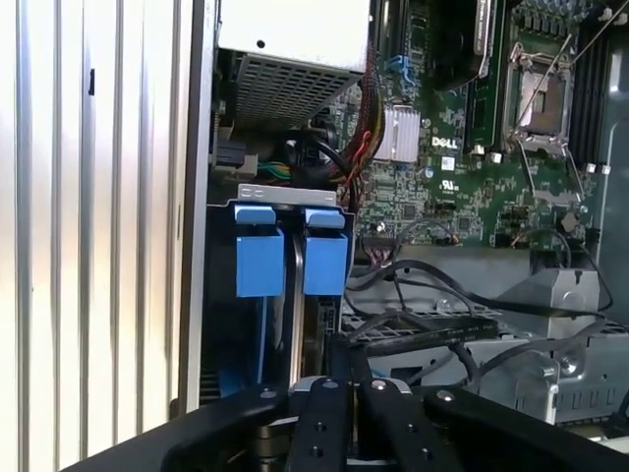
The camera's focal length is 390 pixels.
What distance separates the spot at (156, 147) from the green motherboard at (462, 177)? My estimate is 26.2cm.
depth check: the spot at (291, 74) beyond the green motherboard at (462, 177)? no
Please tell me the depth of the spot at (535, 208) as seen from the camera. The spot at (535, 208) sits about 38.2cm away.
distance camera the spot at (135, 32) It's about 29.1cm away.
Is the spot at (17, 214) nearer the camera than the spot at (308, 88), or is it the reverse? That's the spot at (308, 88).
